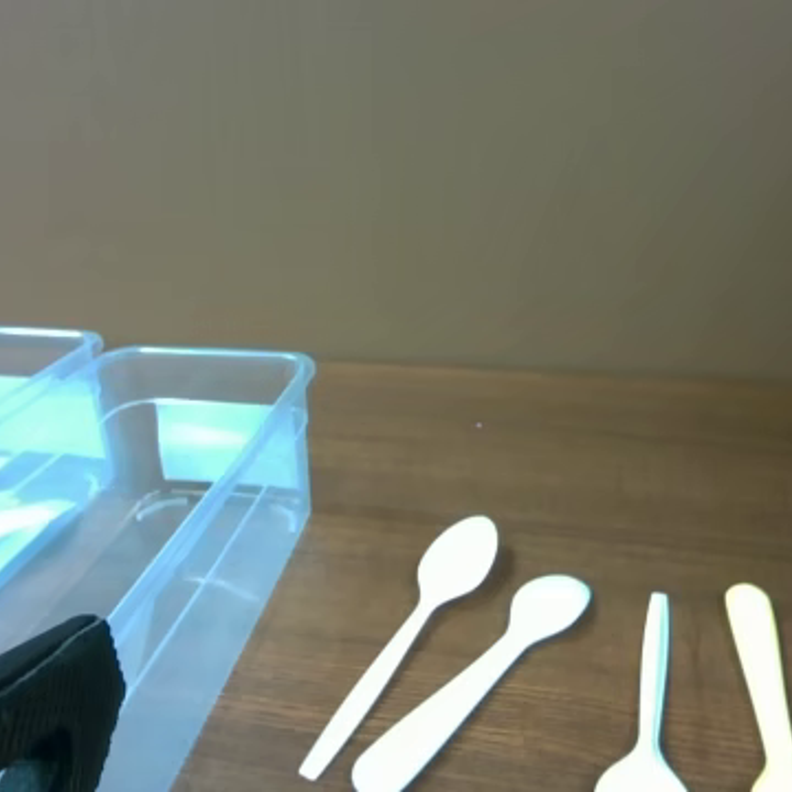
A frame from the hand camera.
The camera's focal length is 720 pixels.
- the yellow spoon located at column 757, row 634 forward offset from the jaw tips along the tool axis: 0.195 m
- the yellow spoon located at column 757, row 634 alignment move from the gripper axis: 0.141 m to the right; 0.179 m down
